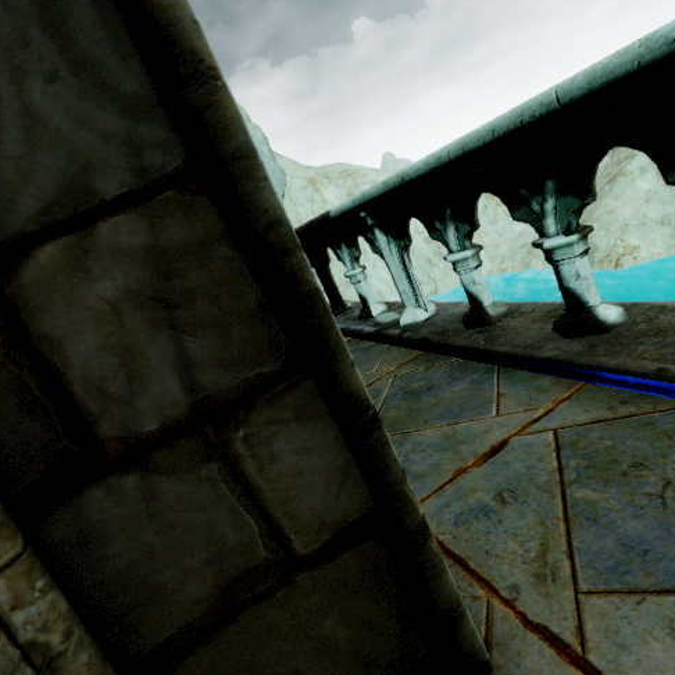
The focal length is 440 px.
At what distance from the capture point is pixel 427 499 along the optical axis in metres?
2.04

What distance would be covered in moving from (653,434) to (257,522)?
167 cm

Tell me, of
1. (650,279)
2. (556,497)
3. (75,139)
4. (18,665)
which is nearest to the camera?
(18,665)

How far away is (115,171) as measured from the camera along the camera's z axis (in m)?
0.84

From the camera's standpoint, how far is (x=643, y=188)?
20099 mm

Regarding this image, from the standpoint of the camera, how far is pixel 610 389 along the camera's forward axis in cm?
223

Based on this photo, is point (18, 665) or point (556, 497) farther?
point (556, 497)

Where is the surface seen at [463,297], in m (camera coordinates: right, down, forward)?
(7.74, -2.50, 27.91)

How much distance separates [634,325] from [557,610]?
1.68 metres

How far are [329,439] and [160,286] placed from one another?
1.68ft

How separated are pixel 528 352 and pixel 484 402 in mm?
411

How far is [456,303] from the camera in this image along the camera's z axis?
166 inches

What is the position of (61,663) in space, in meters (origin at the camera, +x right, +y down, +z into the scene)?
(-0.43, 0.51, 0.69)

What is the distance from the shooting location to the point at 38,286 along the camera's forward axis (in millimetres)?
800

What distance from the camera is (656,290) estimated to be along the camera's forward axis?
18.0 metres

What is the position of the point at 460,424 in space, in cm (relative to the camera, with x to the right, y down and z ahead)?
(67, 48, 250)

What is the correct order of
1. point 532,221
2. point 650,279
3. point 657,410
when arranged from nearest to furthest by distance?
1. point 657,410
2. point 532,221
3. point 650,279

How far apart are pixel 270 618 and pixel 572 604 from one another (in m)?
0.91

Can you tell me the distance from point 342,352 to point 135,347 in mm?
442

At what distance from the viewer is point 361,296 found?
5180mm

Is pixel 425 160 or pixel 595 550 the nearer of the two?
pixel 595 550

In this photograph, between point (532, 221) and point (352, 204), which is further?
point (352, 204)

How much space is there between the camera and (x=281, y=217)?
948 mm
